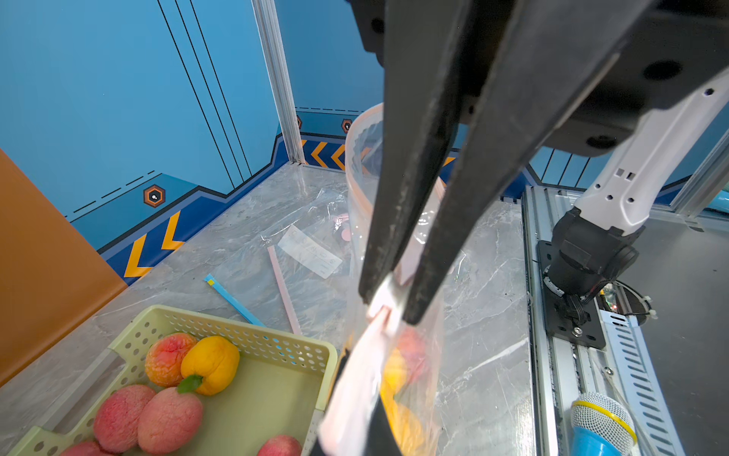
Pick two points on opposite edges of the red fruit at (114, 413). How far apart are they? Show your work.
Physical size ≈ 4.5 cm
Edges: (100, 408), (137, 422)
Size in pixels = √((137 − 100)² + (422 − 408)²) = 40 px
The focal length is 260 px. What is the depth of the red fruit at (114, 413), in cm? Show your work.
Depth = focal length × physical size / size in pixels = 260 × 4.5 / 40 = 29.2 cm
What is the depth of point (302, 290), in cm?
47.4
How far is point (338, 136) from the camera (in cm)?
83.5
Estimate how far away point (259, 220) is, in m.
0.647
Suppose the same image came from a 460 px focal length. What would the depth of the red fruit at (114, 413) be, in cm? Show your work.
Depth = focal length × physical size / size in pixels = 460 × 4.5 / 40 = 51.8 cm
